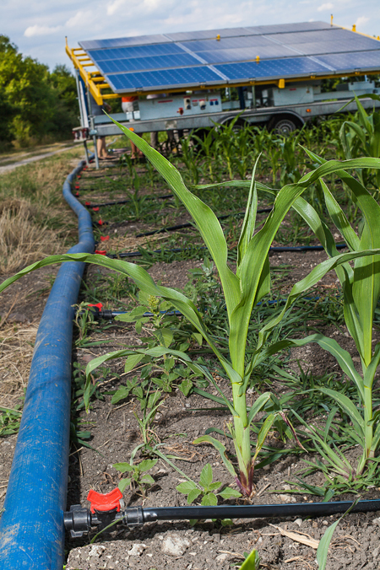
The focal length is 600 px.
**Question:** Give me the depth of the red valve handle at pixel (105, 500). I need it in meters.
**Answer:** About 0.888 meters.

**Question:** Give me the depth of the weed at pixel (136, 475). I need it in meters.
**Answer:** About 0.975 meters.

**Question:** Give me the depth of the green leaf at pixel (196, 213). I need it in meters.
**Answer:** About 0.879 meters.

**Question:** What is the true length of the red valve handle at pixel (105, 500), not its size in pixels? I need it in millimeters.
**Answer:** Roughly 50 millimeters at its longest.

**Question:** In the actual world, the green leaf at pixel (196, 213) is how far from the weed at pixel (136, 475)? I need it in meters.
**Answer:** Somewhere around 0.436 meters.

